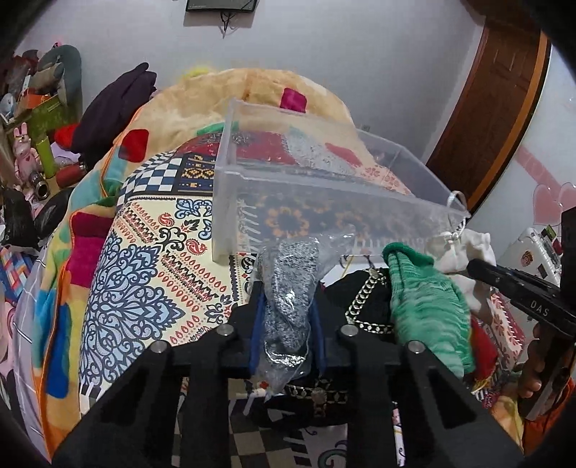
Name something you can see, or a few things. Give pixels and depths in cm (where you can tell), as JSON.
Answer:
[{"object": "beige blanket", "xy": [223, 97], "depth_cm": 51.6}, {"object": "clear plastic bin", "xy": [230, 202]}, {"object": "wooden door", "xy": [504, 90]}, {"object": "green knit sock", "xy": [425, 299], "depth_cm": 10.1}]

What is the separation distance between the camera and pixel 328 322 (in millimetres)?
85

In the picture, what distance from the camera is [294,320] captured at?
97mm

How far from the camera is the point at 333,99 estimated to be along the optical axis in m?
0.676

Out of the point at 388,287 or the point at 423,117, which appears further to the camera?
the point at 423,117

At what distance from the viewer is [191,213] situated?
183 millimetres

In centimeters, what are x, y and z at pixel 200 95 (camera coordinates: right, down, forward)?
(-25.1, -38.8, 50.6)

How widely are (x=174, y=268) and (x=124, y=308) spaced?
49mm

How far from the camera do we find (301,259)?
118mm

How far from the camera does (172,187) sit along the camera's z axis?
0.657ft

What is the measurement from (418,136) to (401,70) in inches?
29.05

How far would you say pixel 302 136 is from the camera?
10.36 inches

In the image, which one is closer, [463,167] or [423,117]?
[463,167]

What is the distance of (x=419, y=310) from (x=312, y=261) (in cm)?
6.4

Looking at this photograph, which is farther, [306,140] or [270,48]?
[270,48]

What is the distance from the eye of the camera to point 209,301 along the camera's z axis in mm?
135

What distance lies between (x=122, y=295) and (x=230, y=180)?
4.24 inches

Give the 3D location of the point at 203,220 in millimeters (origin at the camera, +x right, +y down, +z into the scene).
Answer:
(-73, -11, 182)
